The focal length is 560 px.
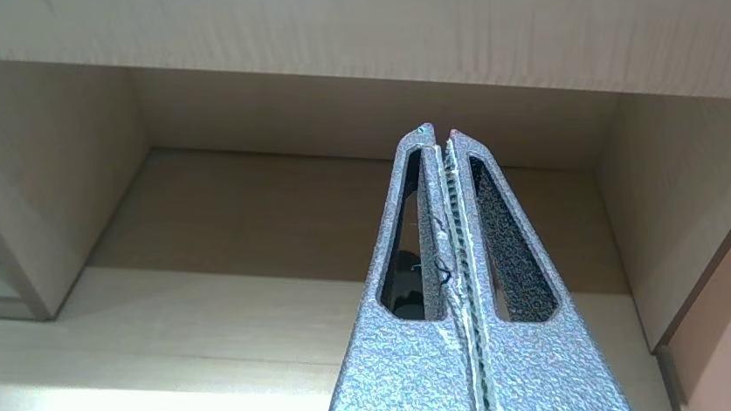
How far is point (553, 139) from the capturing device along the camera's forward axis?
4.505ft

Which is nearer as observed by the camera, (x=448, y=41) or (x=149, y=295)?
(x=448, y=41)

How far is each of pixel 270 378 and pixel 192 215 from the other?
458 mm

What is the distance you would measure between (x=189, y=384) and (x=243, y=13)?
2.319ft

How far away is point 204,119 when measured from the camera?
4.643 ft

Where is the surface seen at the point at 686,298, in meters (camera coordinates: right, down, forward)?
(0.549, 0.160, 0.941)

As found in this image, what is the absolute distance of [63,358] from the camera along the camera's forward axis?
1097mm

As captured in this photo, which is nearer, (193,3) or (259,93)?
(193,3)

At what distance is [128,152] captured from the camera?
1377 millimetres

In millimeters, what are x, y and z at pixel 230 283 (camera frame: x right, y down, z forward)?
(-282, 160, 1208)

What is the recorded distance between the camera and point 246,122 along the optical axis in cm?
141.3

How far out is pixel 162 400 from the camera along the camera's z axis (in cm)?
103.8

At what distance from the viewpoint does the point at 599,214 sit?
4.368ft

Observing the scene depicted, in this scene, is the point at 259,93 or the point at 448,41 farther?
the point at 259,93

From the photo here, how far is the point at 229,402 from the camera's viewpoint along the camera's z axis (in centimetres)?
103.2

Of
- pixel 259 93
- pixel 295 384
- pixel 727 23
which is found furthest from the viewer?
pixel 259 93

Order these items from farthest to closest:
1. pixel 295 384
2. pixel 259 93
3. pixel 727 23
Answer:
pixel 259 93 → pixel 295 384 → pixel 727 23

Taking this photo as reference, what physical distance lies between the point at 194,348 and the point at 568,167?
3.224 feet

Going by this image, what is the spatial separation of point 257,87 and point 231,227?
1.094ft

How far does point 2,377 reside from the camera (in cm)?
107.2

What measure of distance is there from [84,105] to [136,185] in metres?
0.281

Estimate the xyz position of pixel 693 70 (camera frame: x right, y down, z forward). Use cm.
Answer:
(38.2, -15.7, 62.1)

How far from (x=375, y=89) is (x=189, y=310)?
2.039 ft
